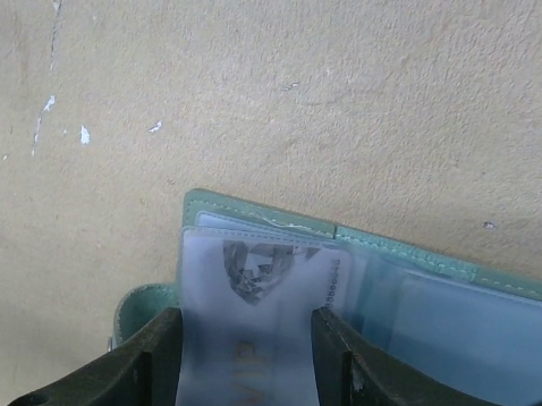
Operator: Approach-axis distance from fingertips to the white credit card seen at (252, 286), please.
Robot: The white credit card seen at (252, 286) is 11 millimetres ahead.
